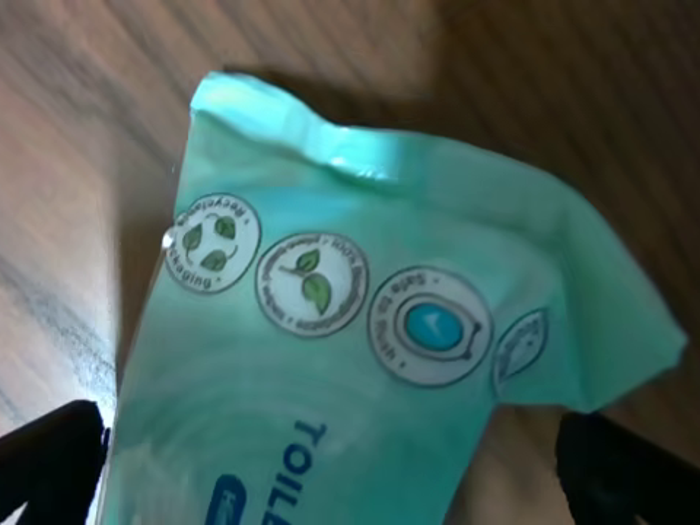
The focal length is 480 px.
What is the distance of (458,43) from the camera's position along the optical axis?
8.7 cm

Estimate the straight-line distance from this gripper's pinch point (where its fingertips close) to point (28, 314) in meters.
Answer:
0.067

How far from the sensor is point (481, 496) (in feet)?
0.358

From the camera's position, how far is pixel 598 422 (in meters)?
0.084

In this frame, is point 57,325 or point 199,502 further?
point 57,325

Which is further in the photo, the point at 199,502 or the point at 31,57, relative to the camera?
the point at 31,57

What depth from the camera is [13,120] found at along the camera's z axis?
0.285 feet

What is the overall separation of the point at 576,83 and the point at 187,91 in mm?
73

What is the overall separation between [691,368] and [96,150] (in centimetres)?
13.1

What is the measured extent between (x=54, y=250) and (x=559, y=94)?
0.103 m

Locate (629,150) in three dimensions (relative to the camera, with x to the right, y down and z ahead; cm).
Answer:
(5.4, -2.1, 9.3)

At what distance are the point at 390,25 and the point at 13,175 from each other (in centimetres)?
7.8

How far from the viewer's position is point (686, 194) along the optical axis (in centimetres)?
9.5

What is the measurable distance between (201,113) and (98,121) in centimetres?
2.2

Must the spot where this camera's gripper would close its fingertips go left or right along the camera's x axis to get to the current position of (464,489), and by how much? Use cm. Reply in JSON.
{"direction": "right", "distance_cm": 3.1}

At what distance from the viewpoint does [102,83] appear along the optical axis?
8.6cm

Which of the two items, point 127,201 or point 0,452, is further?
point 127,201

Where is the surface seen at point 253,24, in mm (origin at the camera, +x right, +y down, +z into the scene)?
(-18, -43, 85)

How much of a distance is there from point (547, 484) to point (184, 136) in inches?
4.29

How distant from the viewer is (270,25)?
85 mm

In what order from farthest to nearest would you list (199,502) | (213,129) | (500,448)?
(500,448)
(213,129)
(199,502)

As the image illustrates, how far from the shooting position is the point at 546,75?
89 mm

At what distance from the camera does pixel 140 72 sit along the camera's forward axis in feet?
0.282

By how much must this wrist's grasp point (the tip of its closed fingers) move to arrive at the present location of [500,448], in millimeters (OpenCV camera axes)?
(38, 8, 11)

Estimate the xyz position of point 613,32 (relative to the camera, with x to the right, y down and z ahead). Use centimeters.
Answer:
(4.8, -4.2, 8.8)

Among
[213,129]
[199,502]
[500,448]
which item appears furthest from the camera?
[500,448]
